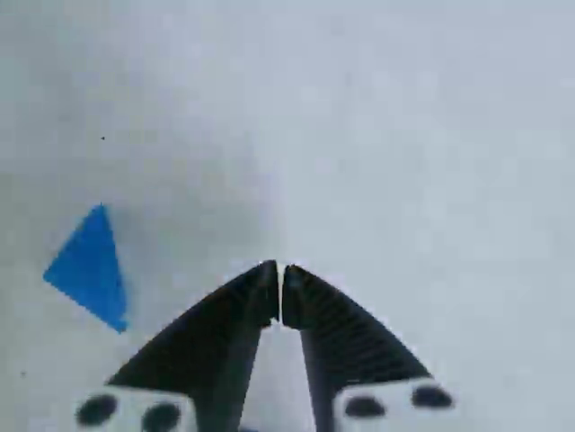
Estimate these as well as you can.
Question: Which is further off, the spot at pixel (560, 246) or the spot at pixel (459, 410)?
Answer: It's the spot at pixel (560, 246).

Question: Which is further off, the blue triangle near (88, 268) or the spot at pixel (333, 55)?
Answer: It's the blue triangle near (88, 268).

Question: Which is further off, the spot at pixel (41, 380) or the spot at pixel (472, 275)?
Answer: It's the spot at pixel (41, 380).

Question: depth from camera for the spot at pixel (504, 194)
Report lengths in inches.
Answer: Depth: 4.9 inches.

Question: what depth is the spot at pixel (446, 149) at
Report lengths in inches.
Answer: Somewhere near 4.8 inches.

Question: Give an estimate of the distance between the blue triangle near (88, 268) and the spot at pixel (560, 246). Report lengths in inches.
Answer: Best guess: 6.2 inches.

